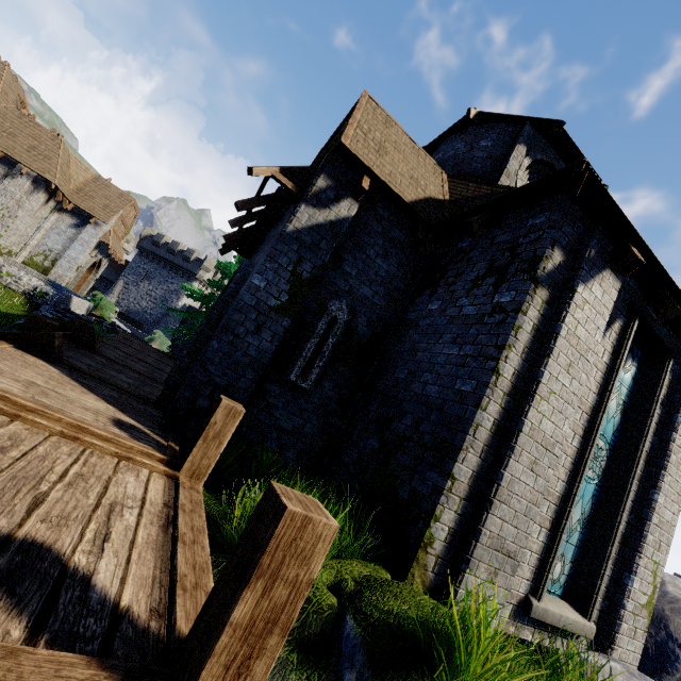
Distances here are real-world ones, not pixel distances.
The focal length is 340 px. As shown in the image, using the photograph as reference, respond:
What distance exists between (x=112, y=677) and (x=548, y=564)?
18.3 ft

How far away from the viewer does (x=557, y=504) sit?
5156 millimetres

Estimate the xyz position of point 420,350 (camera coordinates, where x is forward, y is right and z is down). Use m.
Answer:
(6.16, 1.45, 0.18)

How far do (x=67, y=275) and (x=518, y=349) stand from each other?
97.1ft

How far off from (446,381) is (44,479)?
4.75m

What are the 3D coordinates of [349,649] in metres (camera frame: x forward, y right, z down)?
(2.66, 0.07, 2.41)

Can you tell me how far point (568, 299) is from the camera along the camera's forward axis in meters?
4.92

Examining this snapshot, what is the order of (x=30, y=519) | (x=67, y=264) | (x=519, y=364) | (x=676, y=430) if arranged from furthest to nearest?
(x=67, y=264)
(x=676, y=430)
(x=519, y=364)
(x=30, y=519)

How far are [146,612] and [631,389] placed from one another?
783 centimetres

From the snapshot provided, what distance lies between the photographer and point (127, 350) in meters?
12.5

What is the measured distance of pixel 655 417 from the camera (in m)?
6.32

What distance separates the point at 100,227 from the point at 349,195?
2596 cm

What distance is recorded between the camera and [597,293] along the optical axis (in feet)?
16.9

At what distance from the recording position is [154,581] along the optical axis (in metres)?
2.39

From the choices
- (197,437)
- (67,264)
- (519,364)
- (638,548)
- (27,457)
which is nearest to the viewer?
(27,457)

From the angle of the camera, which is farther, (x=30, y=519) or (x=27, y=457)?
(x=27, y=457)

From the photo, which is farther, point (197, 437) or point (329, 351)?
point (329, 351)

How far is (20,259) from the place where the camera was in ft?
75.7

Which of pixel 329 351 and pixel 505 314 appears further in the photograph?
pixel 329 351

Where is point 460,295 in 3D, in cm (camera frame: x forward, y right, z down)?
(607, 214, -81)

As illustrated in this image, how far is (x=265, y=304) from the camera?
6051mm

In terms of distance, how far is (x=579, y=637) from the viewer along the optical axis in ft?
17.8

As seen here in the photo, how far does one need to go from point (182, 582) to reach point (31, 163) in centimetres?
2855
